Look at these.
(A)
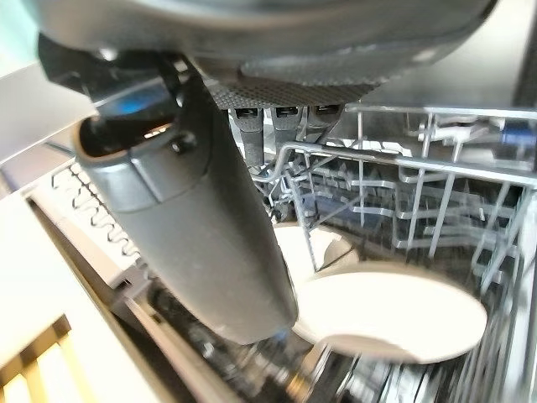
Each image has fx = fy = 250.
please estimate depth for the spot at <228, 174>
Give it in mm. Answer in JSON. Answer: {"value_mm": 64}
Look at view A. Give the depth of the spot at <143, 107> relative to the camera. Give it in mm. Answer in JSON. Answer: {"value_mm": 51}
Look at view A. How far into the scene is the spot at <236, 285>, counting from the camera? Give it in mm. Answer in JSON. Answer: {"value_mm": 78}
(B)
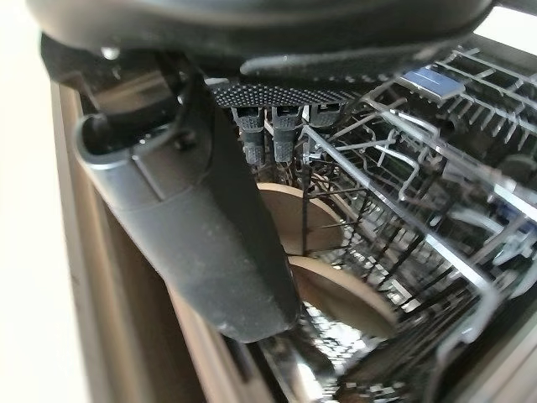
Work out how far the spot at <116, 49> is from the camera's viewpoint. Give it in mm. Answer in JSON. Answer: {"value_mm": 44}
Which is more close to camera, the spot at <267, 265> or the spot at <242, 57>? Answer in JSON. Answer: {"value": "spot at <242, 57>"}
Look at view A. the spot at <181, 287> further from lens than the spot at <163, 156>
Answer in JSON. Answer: {"value": true}
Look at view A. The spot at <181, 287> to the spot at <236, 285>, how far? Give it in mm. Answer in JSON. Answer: {"value_mm": 17}
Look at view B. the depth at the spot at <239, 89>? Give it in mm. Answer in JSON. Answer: {"value_mm": 65}
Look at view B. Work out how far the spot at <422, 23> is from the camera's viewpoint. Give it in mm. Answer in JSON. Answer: {"value_mm": 42}
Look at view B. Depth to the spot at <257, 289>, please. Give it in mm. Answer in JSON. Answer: {"value_mm": 83}
